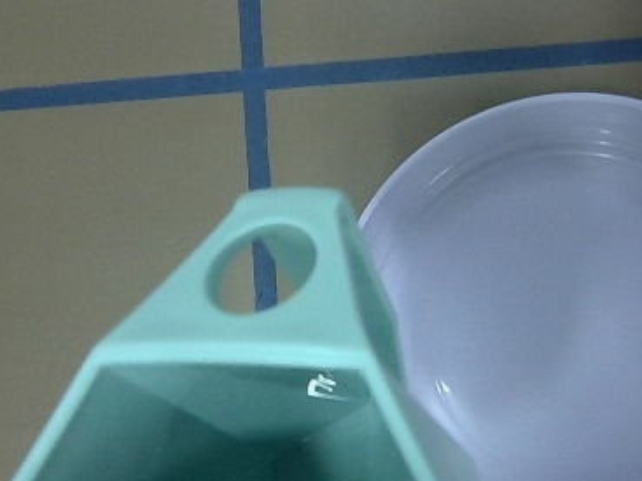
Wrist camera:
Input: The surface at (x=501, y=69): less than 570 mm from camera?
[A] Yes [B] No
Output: [A]
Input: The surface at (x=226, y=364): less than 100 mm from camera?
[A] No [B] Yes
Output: [A]
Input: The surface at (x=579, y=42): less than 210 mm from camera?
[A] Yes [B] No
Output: [B]
